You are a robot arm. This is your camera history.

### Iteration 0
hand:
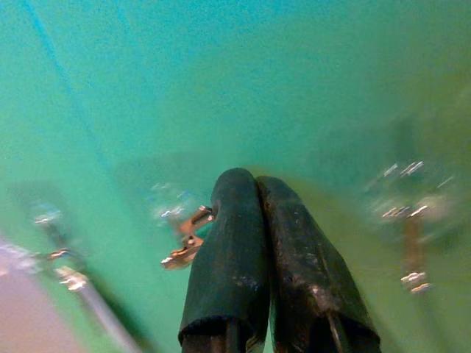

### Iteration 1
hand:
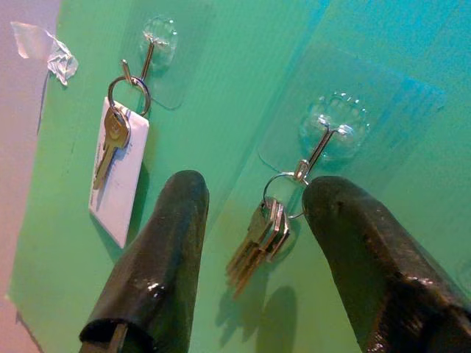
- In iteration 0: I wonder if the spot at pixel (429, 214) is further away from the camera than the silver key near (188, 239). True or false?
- False
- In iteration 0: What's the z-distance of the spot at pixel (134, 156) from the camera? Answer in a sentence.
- The picture puts the spot at pixel (134, 156) at a depth of 127 millimetres.
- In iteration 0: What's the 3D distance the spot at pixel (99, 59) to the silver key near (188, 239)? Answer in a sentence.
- The 3D distance between the spot at pixel (99, 59) and the silver key near (188, 239) comes to 81 millimetres.
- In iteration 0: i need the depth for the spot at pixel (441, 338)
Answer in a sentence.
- The camera sees the spot at pixel (441, 338) at a depth of 104 millimetres.
